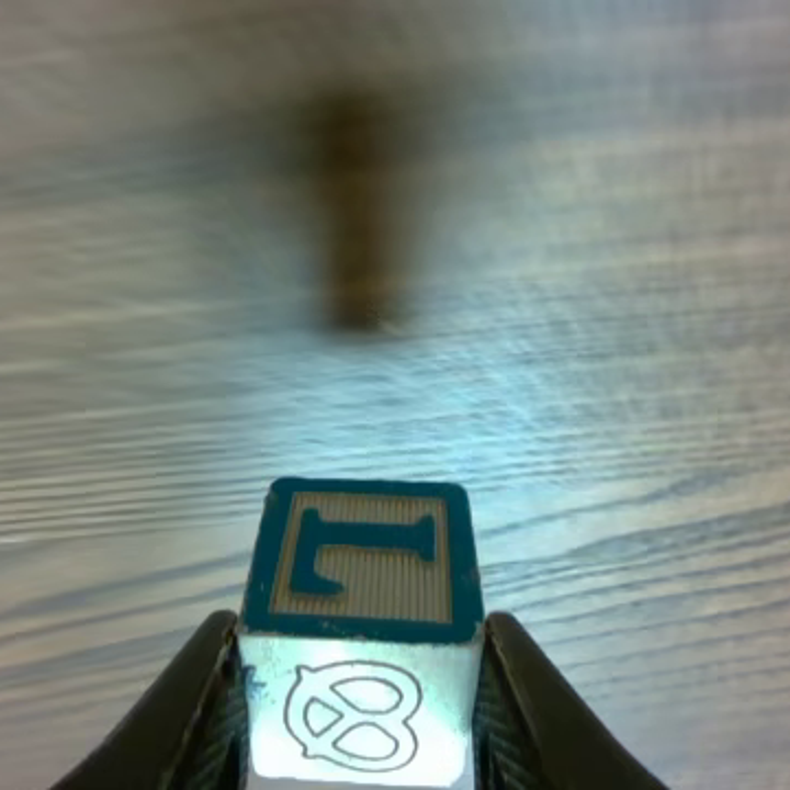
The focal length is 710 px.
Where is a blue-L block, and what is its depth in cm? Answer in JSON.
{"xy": [363, 569], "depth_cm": 9.3}
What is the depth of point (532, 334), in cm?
14.0
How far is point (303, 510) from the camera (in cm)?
10.2
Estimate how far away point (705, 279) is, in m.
0.133
